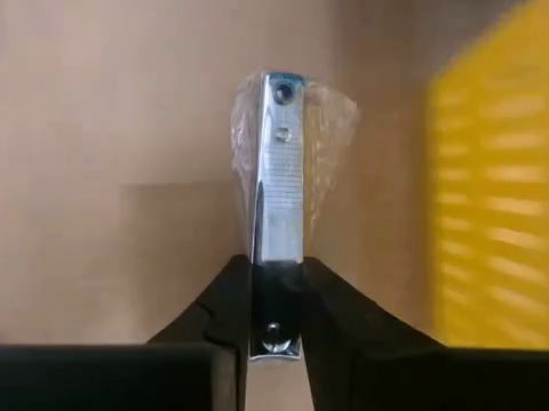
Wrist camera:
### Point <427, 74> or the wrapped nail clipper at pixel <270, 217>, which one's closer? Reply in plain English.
In the comparison between the wrapped nail clipper at pixel <270, 217> and point <427, 74>, the closer to the camera is the wrapped nail clipper at pixel <270, 217>.

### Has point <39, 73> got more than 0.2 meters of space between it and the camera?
No.

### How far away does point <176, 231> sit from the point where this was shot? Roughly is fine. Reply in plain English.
Point <176, 231> sits 0.11 meters from the camera.

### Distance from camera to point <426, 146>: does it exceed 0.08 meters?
Yes.

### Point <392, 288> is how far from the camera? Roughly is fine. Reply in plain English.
From the viewpoint of this photo, point <392, 288> is 0.13 meters away.

